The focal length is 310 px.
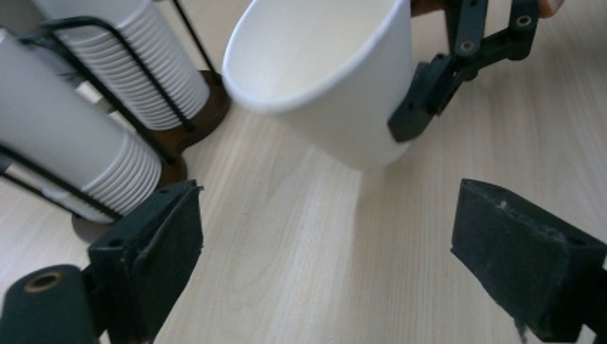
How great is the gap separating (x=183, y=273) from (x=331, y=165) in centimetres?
17.4

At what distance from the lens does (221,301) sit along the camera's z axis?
0.674 ft

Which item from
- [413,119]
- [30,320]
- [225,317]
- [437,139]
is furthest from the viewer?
[437,139]

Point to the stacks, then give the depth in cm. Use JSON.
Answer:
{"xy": [86, 129], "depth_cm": 20.7}

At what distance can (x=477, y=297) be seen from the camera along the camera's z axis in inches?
6.79

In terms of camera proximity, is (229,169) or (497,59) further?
(229,169)

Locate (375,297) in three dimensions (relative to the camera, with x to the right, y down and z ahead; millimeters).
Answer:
(43, 74, 185)

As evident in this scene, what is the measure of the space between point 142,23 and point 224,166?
127 mm

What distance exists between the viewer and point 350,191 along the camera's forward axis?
229mm

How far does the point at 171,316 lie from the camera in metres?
0.208

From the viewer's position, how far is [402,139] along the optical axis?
6.10 inches

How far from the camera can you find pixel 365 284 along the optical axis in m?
0.190

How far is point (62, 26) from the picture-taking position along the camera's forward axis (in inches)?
8.07

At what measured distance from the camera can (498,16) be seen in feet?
0.958

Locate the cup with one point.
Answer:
[322, 79]

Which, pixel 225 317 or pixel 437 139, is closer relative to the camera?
pixel 225 317

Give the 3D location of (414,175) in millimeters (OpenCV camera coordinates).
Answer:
(80, 2, 224)

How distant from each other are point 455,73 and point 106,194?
23.9cm

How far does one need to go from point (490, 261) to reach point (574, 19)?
1.053ft
